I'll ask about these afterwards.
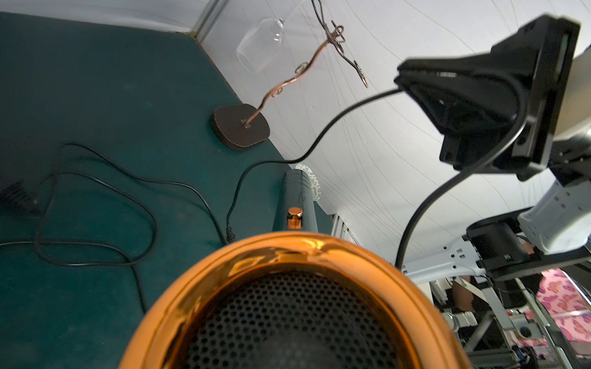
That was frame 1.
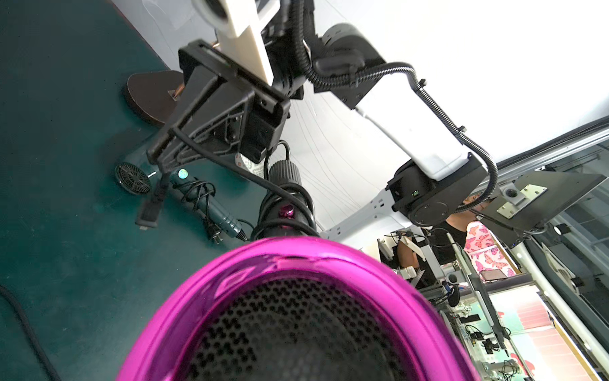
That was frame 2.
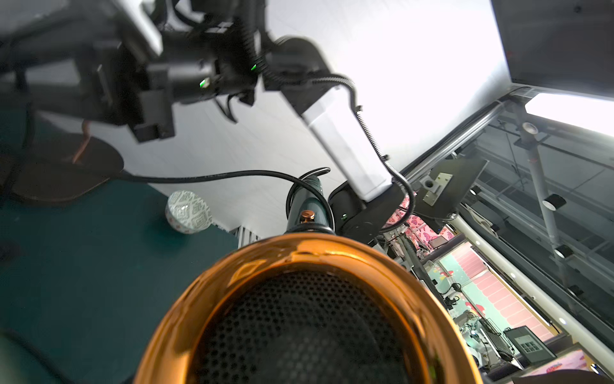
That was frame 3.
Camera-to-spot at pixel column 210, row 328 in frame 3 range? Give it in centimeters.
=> Approximately 6 centimeters.
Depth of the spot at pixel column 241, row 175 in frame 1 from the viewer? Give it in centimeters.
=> Around 55 centimeters.
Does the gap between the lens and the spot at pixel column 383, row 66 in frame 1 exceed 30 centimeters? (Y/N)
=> Y.
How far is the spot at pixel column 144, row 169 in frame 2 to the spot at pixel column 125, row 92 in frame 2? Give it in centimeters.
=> Around 21 centimeters, point to point.
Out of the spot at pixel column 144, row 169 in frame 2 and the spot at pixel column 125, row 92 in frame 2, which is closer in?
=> The spot at pixel column 144, row 169 in frame 2 is closest.
